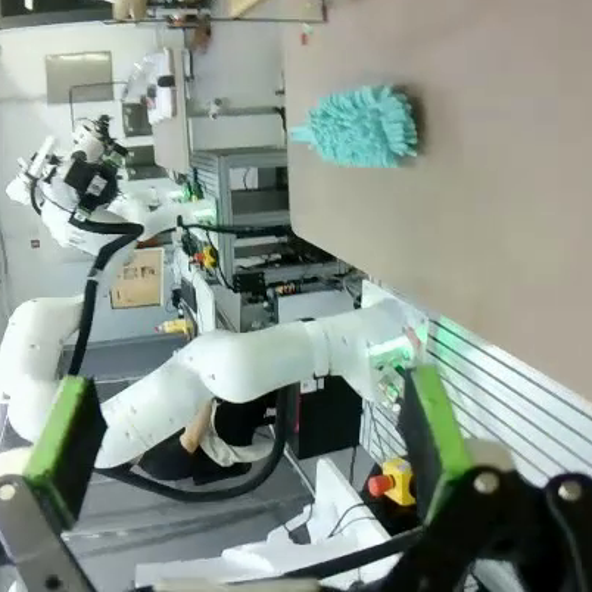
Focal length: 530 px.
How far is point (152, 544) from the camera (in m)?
3.429
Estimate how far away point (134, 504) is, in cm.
377.1
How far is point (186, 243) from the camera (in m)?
2.906
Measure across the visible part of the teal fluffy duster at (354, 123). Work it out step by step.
Actual size: about 10.1 cm
Edge pixels: (354, 90), (354, 165)
Apparent size = 165 - 90 = 75 px
